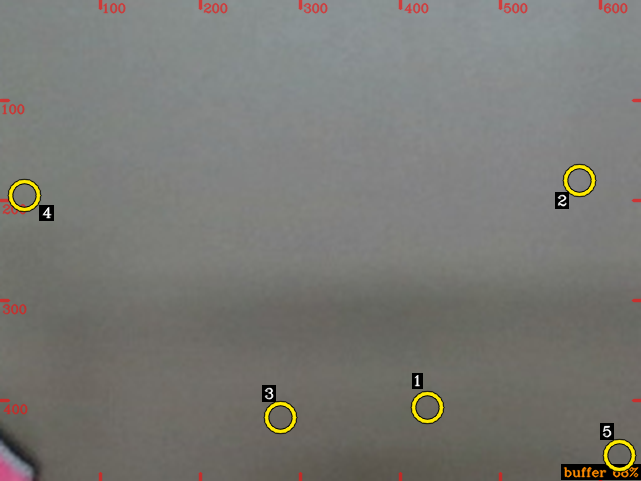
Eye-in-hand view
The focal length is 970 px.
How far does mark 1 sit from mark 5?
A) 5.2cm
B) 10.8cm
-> B
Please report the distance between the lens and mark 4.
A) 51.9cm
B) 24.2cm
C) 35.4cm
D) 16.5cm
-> A
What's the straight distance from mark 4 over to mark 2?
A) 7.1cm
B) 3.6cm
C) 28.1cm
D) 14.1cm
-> C
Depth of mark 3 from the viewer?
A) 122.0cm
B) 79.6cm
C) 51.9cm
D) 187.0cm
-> C
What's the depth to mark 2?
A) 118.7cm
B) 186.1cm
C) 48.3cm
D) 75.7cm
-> C
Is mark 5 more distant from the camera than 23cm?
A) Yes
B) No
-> A
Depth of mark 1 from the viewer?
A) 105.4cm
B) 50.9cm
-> B
